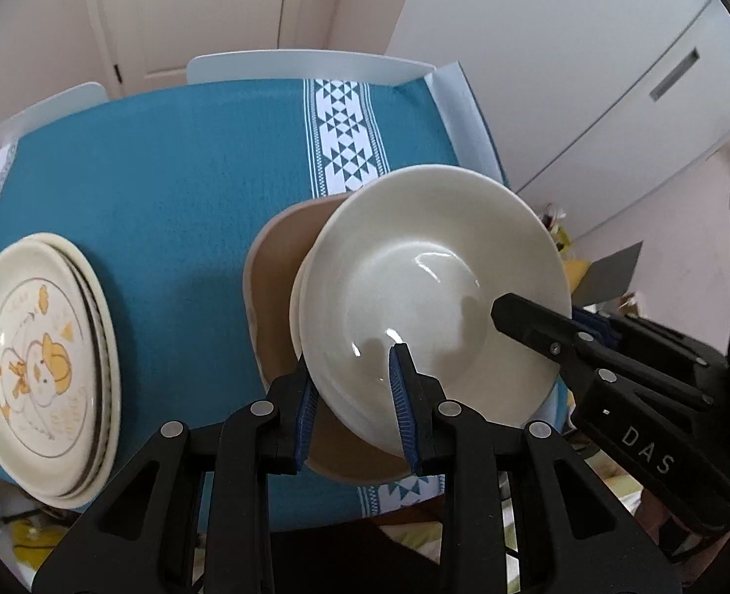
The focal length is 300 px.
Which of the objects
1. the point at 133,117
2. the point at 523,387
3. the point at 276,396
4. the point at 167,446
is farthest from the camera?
the point at 133,117

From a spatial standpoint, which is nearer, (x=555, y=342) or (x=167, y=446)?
(x=167, y=446)

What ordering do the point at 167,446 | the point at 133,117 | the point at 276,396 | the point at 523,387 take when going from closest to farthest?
the point at 167,446 < the point at 276,396 < the point at 523,387 < the point at 133,117

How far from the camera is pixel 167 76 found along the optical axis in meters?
0.70

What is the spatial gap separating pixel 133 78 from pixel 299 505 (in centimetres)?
132.6

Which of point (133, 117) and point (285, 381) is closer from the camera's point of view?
point (285, 381)

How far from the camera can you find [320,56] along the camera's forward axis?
24.3cm

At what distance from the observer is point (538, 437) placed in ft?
0.21

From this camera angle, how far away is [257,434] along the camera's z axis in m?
0.07

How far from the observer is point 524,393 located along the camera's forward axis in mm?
135

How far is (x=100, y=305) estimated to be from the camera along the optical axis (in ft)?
0.45

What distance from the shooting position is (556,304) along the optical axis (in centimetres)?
13.7

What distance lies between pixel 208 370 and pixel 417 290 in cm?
14.0

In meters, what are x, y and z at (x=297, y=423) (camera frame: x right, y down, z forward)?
(-0.018, 0.034, 0.075)

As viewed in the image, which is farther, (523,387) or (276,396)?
(523,387)

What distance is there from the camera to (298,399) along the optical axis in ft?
0.27

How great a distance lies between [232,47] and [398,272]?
3.547ft

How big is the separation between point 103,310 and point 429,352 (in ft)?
0.65

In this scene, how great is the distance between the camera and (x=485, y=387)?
0.481ft

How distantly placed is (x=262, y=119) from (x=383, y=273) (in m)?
0.20

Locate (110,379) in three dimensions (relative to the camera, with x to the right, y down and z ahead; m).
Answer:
(-0.153, 0.052, 0.131)

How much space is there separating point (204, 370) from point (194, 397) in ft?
0.07

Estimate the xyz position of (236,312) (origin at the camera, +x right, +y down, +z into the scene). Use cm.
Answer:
(-8.5, 1.0, 19.0)
